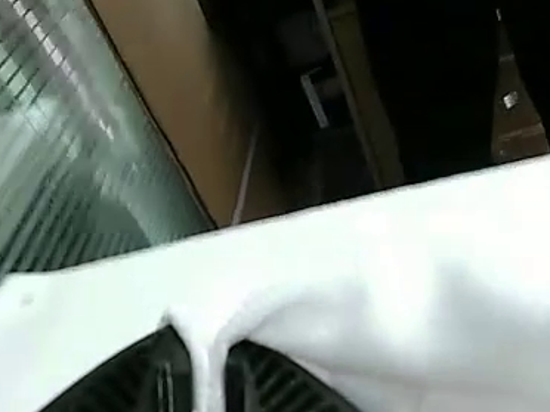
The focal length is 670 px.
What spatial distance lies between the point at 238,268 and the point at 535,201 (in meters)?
0.250

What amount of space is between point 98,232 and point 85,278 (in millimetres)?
718

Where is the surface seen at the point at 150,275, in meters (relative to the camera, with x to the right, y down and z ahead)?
(-0.120, 0.067, 0.636)

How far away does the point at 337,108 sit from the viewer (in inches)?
99.99

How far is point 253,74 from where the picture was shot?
2.436 metres

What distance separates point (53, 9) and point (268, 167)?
3.526 ft

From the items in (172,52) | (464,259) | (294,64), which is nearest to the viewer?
(464,259)

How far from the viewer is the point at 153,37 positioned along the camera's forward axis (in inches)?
68.75

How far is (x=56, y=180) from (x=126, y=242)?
248mm

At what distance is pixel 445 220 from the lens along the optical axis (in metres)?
0.551

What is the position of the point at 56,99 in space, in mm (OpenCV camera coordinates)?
(-447, -218, 1356)

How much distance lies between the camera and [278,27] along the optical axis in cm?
233.5

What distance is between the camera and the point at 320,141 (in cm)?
254.6

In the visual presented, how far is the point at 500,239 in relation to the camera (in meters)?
0.515

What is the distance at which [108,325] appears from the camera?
1.968ft

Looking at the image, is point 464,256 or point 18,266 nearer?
point 464,256

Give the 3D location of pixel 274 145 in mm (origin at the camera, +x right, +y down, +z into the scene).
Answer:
(-3, -225, 2489)

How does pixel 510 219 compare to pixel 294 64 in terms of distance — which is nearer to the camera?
pixel 510 219

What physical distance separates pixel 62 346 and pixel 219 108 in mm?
1527

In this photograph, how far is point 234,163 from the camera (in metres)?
2.083

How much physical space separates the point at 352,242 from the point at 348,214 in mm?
39

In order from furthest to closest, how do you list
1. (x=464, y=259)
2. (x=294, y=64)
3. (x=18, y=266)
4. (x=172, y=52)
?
(x=294, y=64)
(x=172, y=52)
(x=18, y=266)
(x=464, y=259)

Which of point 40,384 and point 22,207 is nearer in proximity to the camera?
point 40,384
